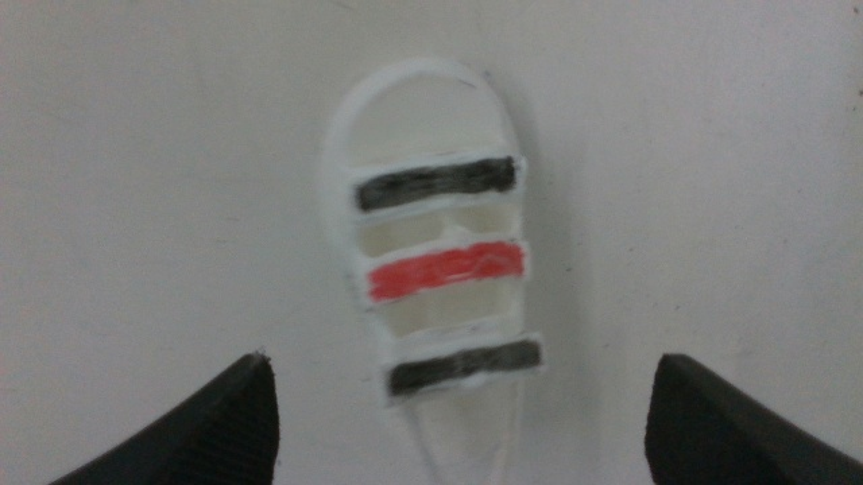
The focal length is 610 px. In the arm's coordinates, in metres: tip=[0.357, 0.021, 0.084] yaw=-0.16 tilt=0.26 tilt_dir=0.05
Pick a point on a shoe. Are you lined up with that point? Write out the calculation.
Shoe: pixel (438, 276)
Going straight down, the gripper lands at: (426, 348)
Gap right in the picture ≈ 0.003 m
Gap up in the picture ≈ 0.017 m
Picture right, in the arm's axes = (cos(yaw), sin(yaw)) = (cos(-0.16), sin(-0.16)) = (0.987, -0.159)
Picture up, in the arm's axes = (-sin(yaw), cos(yaw)) = (0.159, 0.987)
Move = gap right × picture right + gap up × picture up = 0.003 × (0.987, -0.159) + 0.017 × (0.159, 0.987) = (0.006, 0.016) m
Goal = tip + move = (0.357, 0.021) + (0.006, 0.016) = (0.363, 0.037) m
Length of the move = √(0.006² + 0.016²) = 0.017 m
Lined up (within 0.02 m)? 0.017 < 0.02, so yes
